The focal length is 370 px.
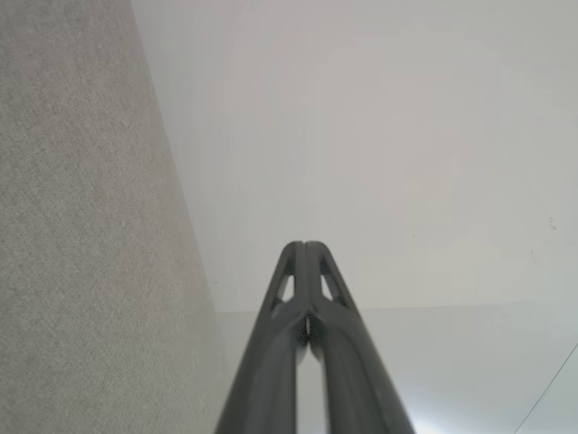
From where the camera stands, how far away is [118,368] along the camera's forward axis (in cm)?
27.7

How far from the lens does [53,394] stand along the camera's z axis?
8.35 inches

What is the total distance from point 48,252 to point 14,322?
0.127ft

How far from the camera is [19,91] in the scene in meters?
0.185

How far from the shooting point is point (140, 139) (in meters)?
0.328

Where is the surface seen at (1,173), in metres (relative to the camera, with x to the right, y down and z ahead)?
(-0.135, -0.021, 0.174)

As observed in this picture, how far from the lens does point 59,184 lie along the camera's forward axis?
0.216 metres

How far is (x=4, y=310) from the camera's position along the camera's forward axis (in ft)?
0.587

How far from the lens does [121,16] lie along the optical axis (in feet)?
0.997

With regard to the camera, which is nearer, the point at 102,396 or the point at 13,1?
the point at 13,1

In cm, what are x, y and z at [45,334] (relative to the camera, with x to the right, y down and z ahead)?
(-13.1, 6.3, 20.5)

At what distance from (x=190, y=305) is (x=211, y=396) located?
17.9 cm

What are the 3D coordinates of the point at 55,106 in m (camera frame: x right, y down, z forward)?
(-0.135, -0.064, 0.213)

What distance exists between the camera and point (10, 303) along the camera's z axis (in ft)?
0.599

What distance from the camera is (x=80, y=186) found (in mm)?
235

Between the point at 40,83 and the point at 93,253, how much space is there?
0.356ft

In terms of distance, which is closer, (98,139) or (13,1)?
(13,1)

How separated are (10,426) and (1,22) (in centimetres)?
19.7

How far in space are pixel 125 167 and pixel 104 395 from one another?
166 mm

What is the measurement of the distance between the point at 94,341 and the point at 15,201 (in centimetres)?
10.9
